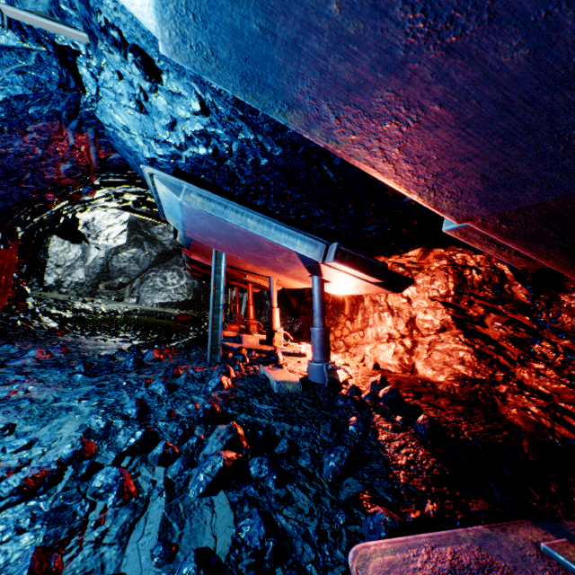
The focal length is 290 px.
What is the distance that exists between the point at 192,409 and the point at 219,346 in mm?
1845

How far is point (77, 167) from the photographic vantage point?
4.18m

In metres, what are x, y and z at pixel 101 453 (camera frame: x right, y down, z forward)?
(-1.27, 1.14, 1.97)

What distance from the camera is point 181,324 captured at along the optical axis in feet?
40.1

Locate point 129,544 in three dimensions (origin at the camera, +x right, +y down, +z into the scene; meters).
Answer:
(-0.72, 1.18, 1.32)

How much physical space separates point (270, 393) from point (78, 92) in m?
4.22

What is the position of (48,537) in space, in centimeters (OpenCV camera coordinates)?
(-107, 112, 128)

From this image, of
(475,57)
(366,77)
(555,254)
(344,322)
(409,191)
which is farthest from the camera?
(344,322)

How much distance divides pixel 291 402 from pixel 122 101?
3.19m

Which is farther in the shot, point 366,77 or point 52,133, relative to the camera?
point 52,133

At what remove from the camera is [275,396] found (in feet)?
10.3

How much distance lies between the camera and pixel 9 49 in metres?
2.97

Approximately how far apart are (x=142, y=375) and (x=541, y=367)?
4655mm

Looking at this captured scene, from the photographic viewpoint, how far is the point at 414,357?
209 inches

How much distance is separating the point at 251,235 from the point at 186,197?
718 mm

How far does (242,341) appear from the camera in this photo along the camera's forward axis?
5828 mm

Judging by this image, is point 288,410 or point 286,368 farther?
point 286,368

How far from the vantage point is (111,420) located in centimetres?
238

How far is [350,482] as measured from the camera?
193cm

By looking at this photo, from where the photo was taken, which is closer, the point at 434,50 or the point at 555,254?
the point at 434,50

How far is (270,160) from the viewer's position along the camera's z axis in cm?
209

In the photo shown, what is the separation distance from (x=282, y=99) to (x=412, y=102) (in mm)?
467

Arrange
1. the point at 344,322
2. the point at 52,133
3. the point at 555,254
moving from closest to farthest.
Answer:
1. the point at 555,254
2. the point at 52,133
3. the point at 344,322
